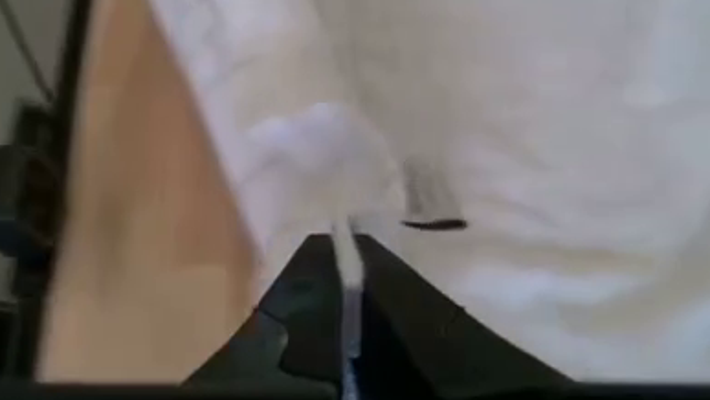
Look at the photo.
**Question:** What's the range from the camera to the spot at x=389, y=123? No need to be exact. Tell me briefly.
**Answer:** Around 343 mm.

**Question:** distance camera the spot at x=70, y=222
No need to be exact. Tell me briefly.
**Answer:** Around 315 mm.

**Question:** How far is the spot at x=668, y=13 from me, looking through this camera? No need to be exact. Tell me briefly.
**Answer:** Estimated at 381 mm.

**Question:** Along the viewing direction, how far away is the spot at x=608, y=377? No need to be exact. Tell me briefly.
**Answer:** Close to 279 mm.

**Question:** Camera-to-spot at x=149, y=114 range? No need to be exact. Tell me briefly.
**Answer:** I'd estimate 348 mm.

